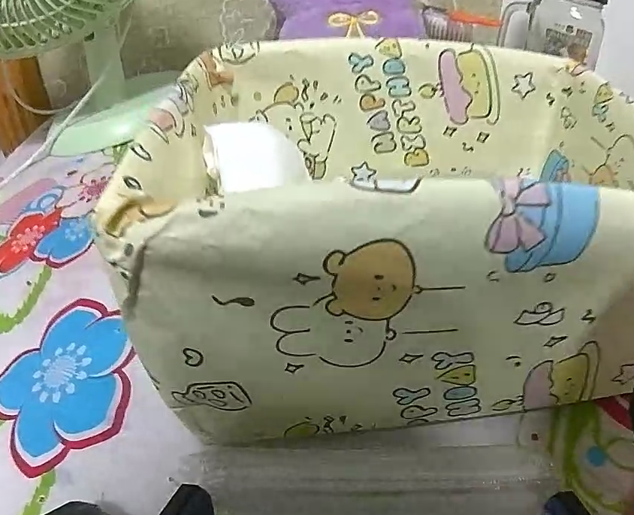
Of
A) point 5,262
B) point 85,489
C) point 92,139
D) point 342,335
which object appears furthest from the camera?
point 92,139

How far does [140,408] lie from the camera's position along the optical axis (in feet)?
0.55

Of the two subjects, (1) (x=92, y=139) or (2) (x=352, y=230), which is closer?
(2) (x=352, y=230)

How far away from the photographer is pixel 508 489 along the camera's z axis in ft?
0.43

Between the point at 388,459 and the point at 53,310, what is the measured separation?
189mm

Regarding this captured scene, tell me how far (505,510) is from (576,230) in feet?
0.31

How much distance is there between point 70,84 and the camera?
20.11 inches

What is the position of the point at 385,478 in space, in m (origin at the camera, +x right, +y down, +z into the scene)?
(0.022, 0.072, 0.137)

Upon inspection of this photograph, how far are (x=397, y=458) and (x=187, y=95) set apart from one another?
0.15 metres

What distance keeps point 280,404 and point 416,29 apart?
391mm

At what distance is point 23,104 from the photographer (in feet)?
1.50

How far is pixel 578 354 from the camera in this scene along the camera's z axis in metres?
0.13

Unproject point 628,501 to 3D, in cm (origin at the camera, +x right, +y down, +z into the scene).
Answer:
(8.4, 6.2, 9.1)

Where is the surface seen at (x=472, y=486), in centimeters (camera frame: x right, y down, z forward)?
(5.1, 7.4, 13.2)

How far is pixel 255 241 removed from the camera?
0.09 meters

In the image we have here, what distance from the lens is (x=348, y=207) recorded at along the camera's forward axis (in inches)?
3.51

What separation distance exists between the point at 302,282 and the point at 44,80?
597mm

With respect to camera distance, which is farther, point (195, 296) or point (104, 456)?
point (104, 456)

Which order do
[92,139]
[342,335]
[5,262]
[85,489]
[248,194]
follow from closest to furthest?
[248,194]
[342,335]
[85,489]
[5,262]
[92,139]

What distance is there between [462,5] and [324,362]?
51.3 centimetres

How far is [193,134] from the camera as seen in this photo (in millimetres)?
161

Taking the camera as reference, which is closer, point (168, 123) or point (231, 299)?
point (231, 299)

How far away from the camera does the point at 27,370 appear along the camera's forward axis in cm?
18.9
